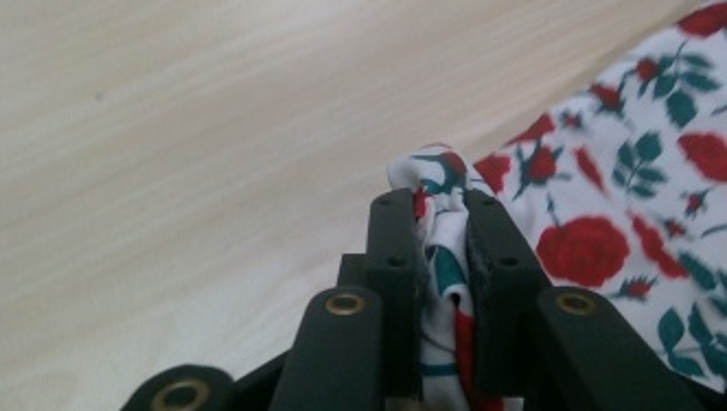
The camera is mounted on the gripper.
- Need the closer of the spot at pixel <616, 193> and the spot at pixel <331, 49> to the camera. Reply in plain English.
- In the depth comparison of the spot at pixel <616, 193> and the spot at pixel <331, 49>, the closer one is the spot at pixel <616, 193>.
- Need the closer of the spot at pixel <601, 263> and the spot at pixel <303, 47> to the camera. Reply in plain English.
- In the depth comparison of the spot at pixel <601, 263> and the spot at pixel <303, 47>, the closer one is the spot at pixel <601, 263>.
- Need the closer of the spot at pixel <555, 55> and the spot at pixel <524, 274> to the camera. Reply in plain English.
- In the depth comparison of the spot at pixel <555, 55> and the spot at pixel <524, 274>, the closer one is the spot at pixel <524, 274>.
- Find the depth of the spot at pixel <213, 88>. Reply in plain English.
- Measured from the camera, the spot at pixel <213, 88> is 25.4 cm away.
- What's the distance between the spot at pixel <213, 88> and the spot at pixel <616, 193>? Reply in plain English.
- The segment joining the spot at pixel <213, 88> and the spot at pixel <616, 193> has a length of 20.7 cm.
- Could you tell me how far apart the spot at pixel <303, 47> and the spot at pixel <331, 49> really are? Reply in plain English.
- A string stretched from the spot at pixel <303, 47> to the spot at pixel <331, 49> would measure 1.6 cm.
